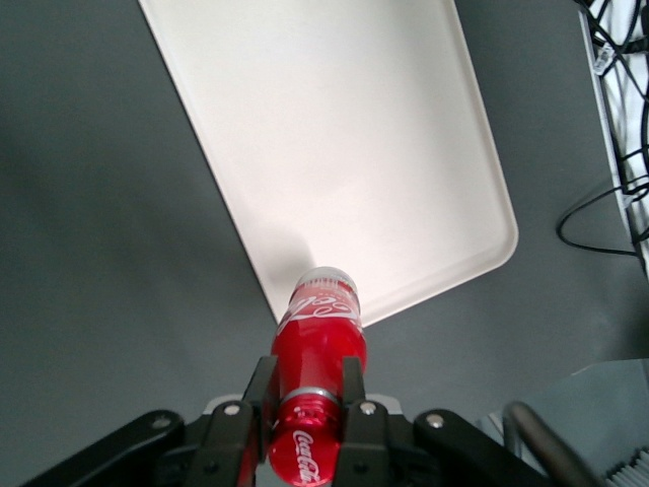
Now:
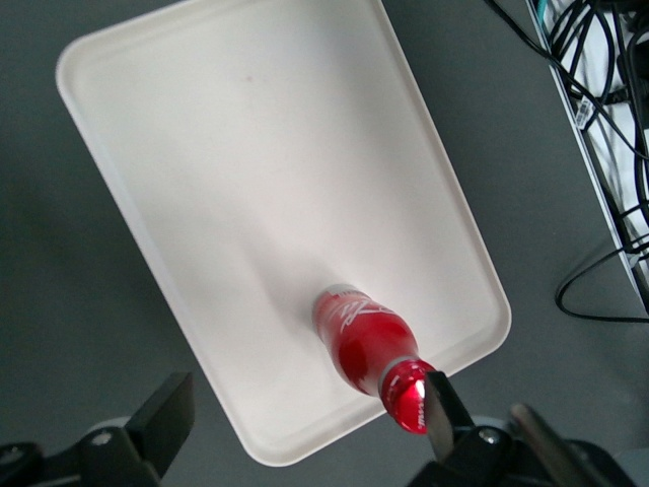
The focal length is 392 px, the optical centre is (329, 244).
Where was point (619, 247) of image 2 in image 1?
[617, 185]
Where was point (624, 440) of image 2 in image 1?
[596, 354]
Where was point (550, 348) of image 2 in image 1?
[545, 270]
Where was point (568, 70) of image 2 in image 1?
[595, 16]
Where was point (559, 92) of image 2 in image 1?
[584, 38]
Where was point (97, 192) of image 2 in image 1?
[166, 92]
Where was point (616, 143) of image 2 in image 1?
[628, 91]
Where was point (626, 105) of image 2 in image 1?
[643, 55]
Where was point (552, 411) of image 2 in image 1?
[540, 324]
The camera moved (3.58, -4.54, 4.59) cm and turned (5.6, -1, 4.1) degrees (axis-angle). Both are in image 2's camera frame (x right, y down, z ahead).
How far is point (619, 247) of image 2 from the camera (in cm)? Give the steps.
In image 1: (617, 185)
Lens distortion: small
With the camera's turn undone = (617, 185) rotated by (-5.6, 1, -4.1) degrees = (620, 203)
Shift in y = 203 - 247 = -44 px
Pixels from centre = 203 - 244 = -41 px
Depth = (focal length * move down - pixels from centre * move ahead) / shift = (392 * (-4.54) - (-41) * 4.59) / (-44) = (-1779.68 - (-188.19)) / (-44) = -1591.49 / (-44) = 36.2 cm
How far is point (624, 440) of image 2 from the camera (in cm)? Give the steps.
In image 1: (596, 354)
Lens distortion: small
With the camera's turn undone = (596, 354) rotated by (-5.6, 1, -4.1) degrees = (624, 377)
Shift in y = 377 - 440 = -63 px
Pixels from centre = 377 - 244 = 133 px
Depth = (focal length * move down - pixels from centre * move ahead) / shift = (392 * (-4.54) - 133 * 4.59) / (-63) = (-1779.68 - 610.47) / (-63) = -2390.15 / (-63) = 37.9 cm
